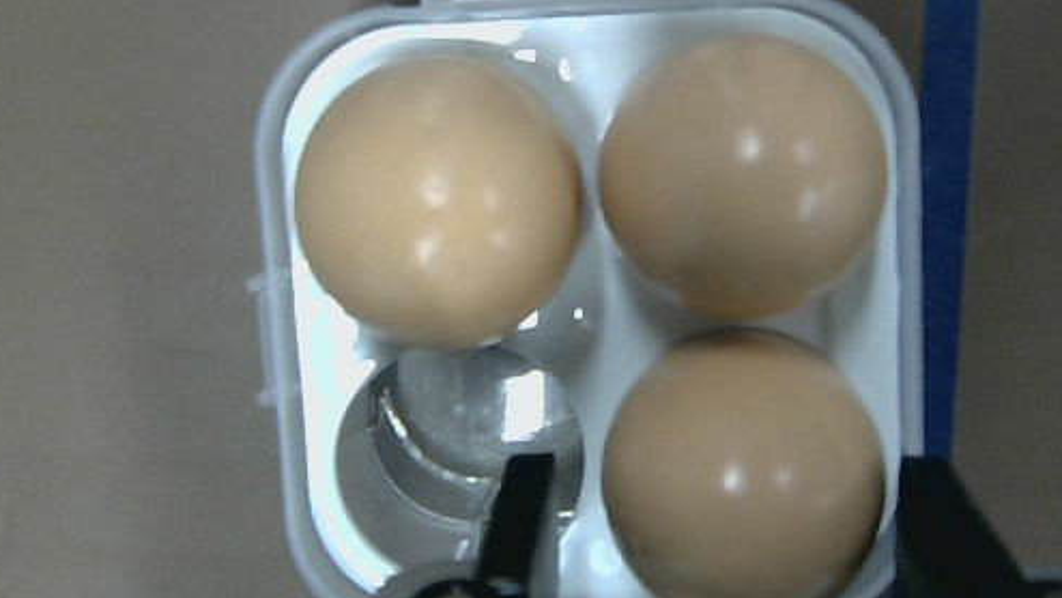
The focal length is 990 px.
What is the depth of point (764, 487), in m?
0.131
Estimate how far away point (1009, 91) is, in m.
0.185
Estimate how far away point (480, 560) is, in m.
0.120
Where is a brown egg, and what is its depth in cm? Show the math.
Location: (742, 465)
Endpoints: (650, 373), (839, 590)
Span in the image = √((839 - 650)² + (590 - 373)²) = 288 px
Real span ≈ 3.9 cm
Depth = focal length · real span / span in the image = 990 · 3.9 / 288 = 13.4 cm
